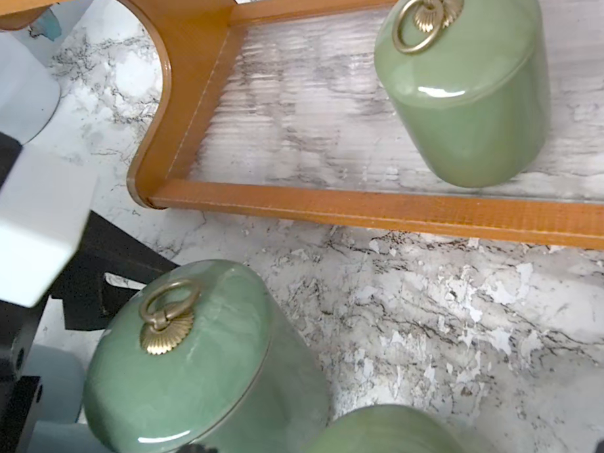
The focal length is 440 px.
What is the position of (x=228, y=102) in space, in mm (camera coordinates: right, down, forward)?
(-56, -98, 390)

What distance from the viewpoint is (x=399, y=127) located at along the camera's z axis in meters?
0.288

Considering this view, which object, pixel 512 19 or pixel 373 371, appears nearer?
pixel 512 19

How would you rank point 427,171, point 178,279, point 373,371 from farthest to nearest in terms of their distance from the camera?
1. point 427,171
2. point 373,371
3. point 178,279

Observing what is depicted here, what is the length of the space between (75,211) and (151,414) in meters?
0.069

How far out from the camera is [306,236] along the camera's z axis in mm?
300

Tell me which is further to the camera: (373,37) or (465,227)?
(373,37)

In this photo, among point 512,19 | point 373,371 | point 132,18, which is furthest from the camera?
point 132,18

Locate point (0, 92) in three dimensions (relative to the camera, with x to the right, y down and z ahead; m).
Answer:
(-0.291, -0.125, 0.511)

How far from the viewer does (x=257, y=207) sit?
0.297m

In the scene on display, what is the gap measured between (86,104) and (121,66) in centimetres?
5.2

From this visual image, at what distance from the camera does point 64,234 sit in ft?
0.492

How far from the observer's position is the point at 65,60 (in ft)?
1.965

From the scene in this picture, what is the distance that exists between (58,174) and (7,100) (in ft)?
1.412

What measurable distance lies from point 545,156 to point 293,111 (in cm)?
19.0

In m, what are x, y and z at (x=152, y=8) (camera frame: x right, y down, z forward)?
(-0.101, -0.146, 0.342)

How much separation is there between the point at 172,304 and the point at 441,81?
0.134m

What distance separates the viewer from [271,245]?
312 millimetres

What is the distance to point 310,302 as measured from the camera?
0.908 ft

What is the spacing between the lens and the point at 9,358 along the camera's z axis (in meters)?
0.171

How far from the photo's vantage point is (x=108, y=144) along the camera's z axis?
471 mm

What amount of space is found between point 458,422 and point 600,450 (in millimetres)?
131

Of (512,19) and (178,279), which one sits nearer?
(512,19)
